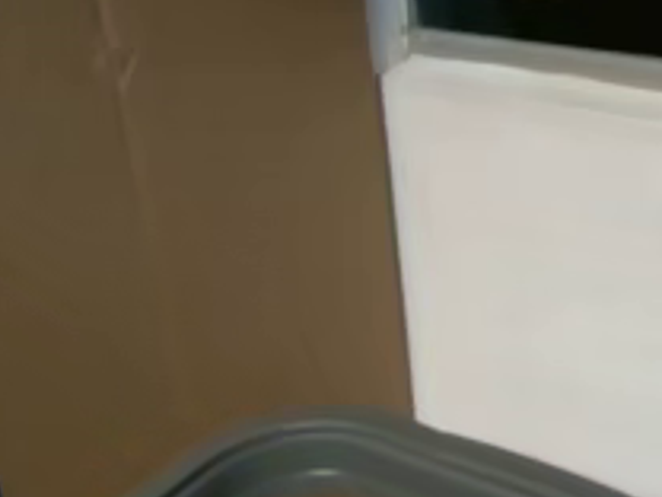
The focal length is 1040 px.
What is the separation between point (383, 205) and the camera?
82.6 cm

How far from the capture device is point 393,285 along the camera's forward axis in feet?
2.814

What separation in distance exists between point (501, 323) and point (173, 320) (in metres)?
0.258

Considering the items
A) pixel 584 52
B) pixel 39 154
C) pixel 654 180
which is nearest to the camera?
pixel 39 154

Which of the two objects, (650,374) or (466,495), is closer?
(466,495)

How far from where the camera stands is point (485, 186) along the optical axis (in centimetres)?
76.4

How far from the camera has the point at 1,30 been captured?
56.5 centimetres

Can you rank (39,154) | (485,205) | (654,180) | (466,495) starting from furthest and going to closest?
1. (485,205)
2. (654,180)
3. (39,154)
4. (466,495)

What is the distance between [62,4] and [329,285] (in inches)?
12.02

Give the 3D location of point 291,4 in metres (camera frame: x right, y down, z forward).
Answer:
(-0.025, -0.166, 0.707)

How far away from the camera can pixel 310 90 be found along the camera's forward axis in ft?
2.432

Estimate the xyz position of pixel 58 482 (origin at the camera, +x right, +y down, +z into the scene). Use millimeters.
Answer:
(-158, 138, 662)

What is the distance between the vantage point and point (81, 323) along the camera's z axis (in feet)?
2.119

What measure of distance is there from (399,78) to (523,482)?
1.328 feet

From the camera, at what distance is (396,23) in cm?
78.8

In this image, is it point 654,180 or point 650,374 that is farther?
point 650,374

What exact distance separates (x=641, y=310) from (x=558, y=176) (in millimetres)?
110

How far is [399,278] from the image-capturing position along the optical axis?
86.4cm

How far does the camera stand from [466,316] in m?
0.830

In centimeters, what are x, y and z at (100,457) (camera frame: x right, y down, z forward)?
(-13.8, 12.7, 67.9)

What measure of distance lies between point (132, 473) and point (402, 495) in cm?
25.8

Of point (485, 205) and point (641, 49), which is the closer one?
point (641, 49)

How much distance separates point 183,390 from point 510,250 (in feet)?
0.831
